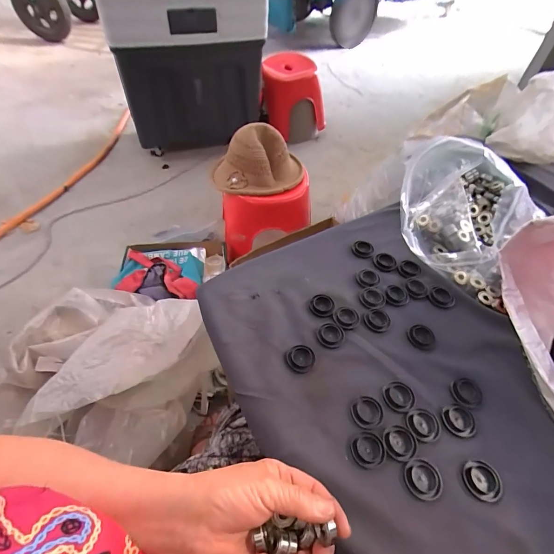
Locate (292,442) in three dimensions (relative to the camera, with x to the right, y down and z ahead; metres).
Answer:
(0.015, 0.167, 0.338)

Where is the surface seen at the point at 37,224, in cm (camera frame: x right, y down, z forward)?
(-85.4, -18.5, 117.3)

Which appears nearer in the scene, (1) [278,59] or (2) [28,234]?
(2) [28,234]

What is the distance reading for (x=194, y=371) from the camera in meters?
0.60

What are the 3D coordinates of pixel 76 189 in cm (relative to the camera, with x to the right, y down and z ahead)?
(-80.2, -35.1, 132.0)

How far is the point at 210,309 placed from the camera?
43.2 cm

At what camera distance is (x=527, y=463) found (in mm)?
341

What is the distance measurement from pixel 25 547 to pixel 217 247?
90.1cm

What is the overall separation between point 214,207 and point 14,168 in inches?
35.61

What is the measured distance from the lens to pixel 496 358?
40.6 cm

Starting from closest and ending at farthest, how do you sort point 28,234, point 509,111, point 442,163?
1. point 442,163
2. point 509,111
3. point 28,234

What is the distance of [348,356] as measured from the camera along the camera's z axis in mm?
399

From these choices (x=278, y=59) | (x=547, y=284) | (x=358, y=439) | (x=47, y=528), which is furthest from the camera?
(x=278, y=59)

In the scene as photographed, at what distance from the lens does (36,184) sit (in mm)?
1355

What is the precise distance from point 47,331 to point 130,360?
19.9 centimetres

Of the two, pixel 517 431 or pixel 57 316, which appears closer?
pixel 517 431

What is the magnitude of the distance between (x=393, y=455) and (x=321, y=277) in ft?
0.76

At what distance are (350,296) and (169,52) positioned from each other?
46.40 inches

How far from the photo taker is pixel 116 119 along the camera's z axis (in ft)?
5.55

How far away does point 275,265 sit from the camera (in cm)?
47.7

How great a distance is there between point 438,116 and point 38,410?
2.908 feet

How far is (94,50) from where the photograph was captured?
7.034ft

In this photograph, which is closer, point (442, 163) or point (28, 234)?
point (442, 163)
